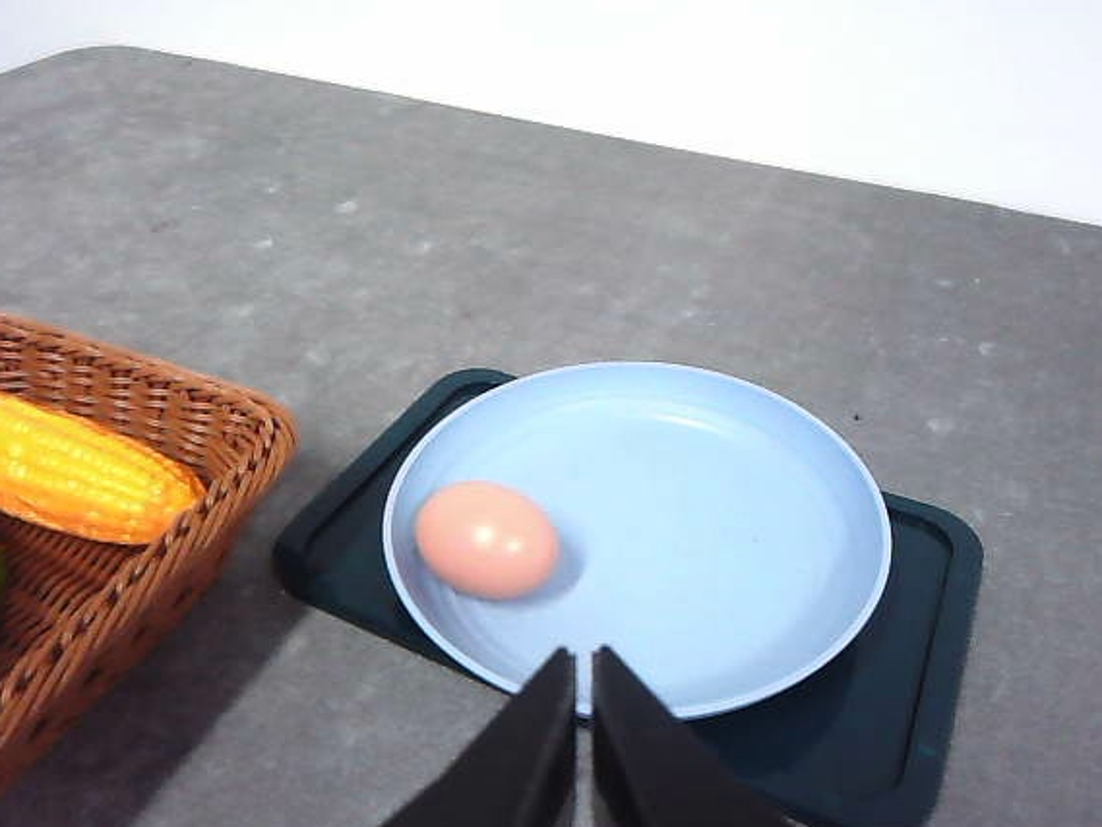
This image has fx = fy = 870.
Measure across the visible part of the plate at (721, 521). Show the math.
Actual size ≈ 19.4 cm
Edges: (388, 496), (886, 573)
Size in pixels = √((886 - 388)² + (573 - 496)²) = 504 px
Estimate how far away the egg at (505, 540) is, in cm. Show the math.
Actual size ≈ 5.3 cm
Edges: (415, 540), (558, 540)
Size in pixels = 558 - 415 = 143 px
Distance = focal length · actual size / size in pixels = 870 · 5.3 / 143 = 32.2 cm
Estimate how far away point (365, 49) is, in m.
0.773
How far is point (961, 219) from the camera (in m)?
0.623
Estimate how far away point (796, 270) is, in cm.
56.4
